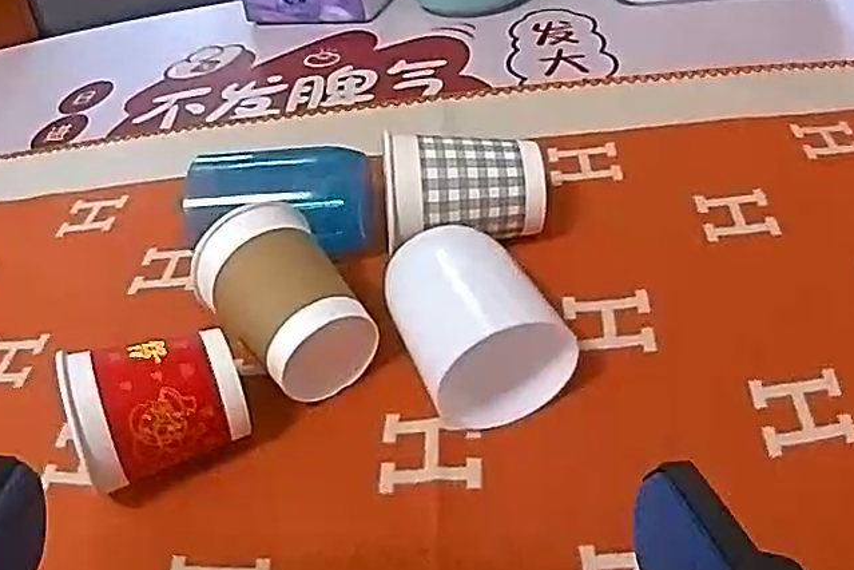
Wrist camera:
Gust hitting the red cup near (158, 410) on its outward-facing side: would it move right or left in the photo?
Right.
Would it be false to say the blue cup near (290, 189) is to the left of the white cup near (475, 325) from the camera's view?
No.
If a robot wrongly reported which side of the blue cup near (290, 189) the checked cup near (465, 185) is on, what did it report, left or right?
Left.
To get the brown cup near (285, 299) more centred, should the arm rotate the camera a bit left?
Yes.
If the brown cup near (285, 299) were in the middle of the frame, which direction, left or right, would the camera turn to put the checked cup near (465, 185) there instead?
Right.
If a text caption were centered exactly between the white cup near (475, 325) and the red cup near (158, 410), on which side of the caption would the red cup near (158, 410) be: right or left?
Left.
